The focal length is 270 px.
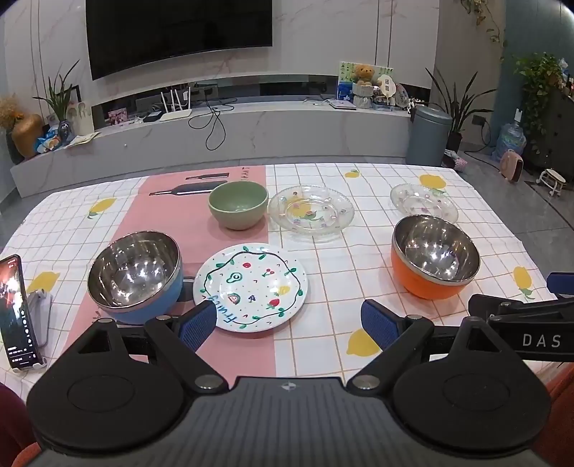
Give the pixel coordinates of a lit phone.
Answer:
(16, 313)

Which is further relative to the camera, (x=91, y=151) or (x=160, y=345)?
(x=91, y=151)

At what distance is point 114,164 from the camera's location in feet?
4.677

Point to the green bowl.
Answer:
(239, 205)

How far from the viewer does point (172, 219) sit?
0.443 m

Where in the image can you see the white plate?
(251, 286)

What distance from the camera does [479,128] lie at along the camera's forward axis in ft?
5.589

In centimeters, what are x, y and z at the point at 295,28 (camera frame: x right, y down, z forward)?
(4.9, -126.7, 124.1)

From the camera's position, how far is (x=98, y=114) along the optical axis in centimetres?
141.3

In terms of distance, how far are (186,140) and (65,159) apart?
38.13 inches

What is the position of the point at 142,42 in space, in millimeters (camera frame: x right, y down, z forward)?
(-862, -1176, 1091)

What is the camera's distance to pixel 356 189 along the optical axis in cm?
52.1

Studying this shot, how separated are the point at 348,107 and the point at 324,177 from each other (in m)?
1.153

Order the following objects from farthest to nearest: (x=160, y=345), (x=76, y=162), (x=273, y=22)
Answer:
(x=76, y=162) → (x=273, y=22) → (x=160, y=345)

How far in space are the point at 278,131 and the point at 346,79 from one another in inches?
23.03

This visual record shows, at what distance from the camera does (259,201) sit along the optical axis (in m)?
0.427

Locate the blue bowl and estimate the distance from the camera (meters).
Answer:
(135,275), 0.294 meters

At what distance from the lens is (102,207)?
484mm

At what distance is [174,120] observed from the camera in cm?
132.2

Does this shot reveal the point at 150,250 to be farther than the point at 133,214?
No

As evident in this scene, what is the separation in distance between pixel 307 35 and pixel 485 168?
5.281 feet
